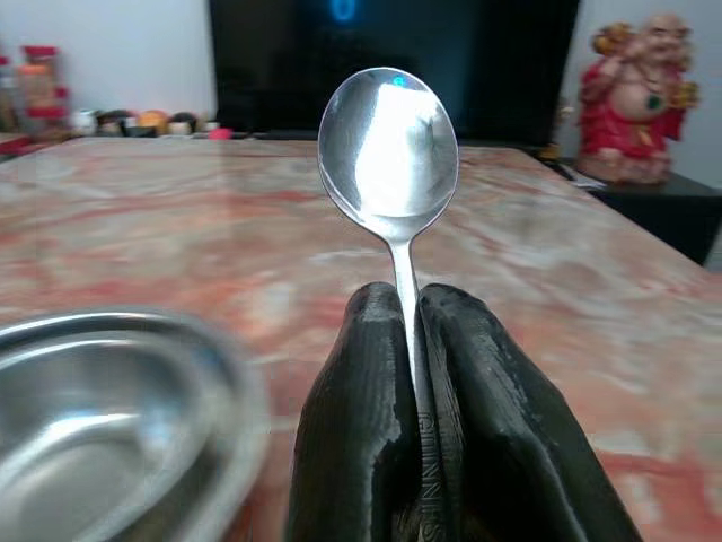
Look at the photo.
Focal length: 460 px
Along the camera's viewing axis, the surface at (x=331, y=300) is 32.3 cm out.
Ranking the surface at (x=237, y=215) and the surface at (x=511, y=377) by depth, the farther comes out as the surface at (x=237, y=215).
From the look of it, the surface at (x=354, y=127) is 12.9 cm from the camera.
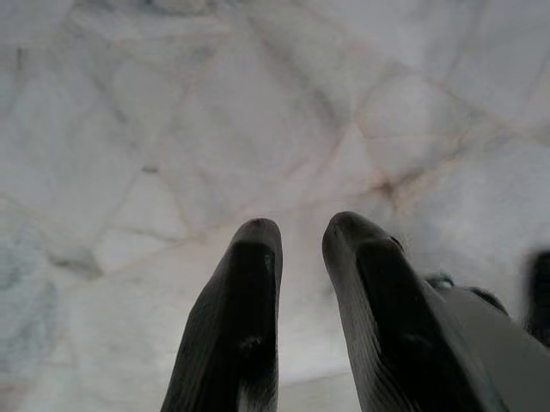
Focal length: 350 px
Along the camera's viewing axis, the surface at (x=407, y=187) is 63.7 cm out.
Ranking the surface at (x=90, y=264) and the surface at (x=11, y=163) by depth, the farther comes out as the surface at (x=11, y=163).
From the look of it, the surface at (x=313, y=206) is 64.7 cm from the camera.
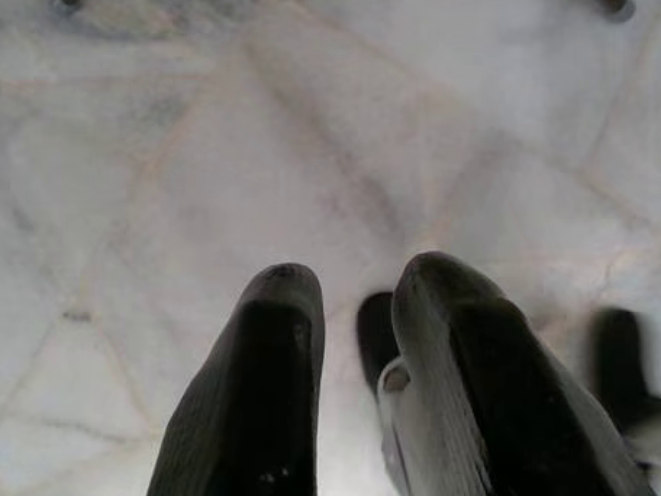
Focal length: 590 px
Along the camera's viewing axis, the surface at (x=121, y=115) is 65.2 cm out.
From the look of it, the surface at (x=57, y=493) is 64.0 cm from the camera.
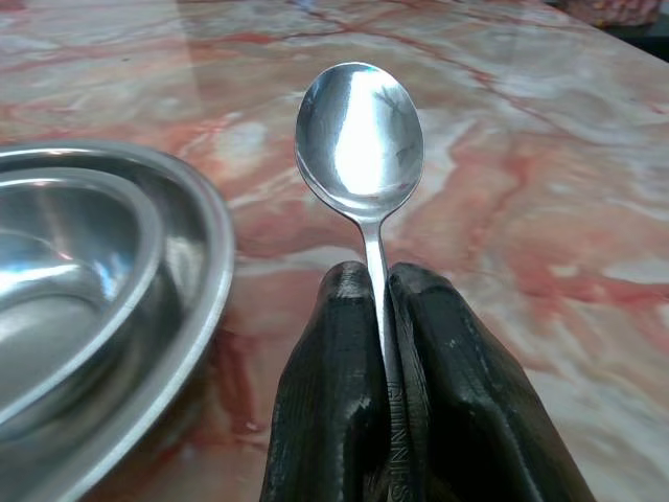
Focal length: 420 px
Along the camera's viewing axis, the surface at (x=536, y=173) is 22.8 cm out.
From the look of it, the surface at (x=340, y=344) is 6.5 cm from the camera.
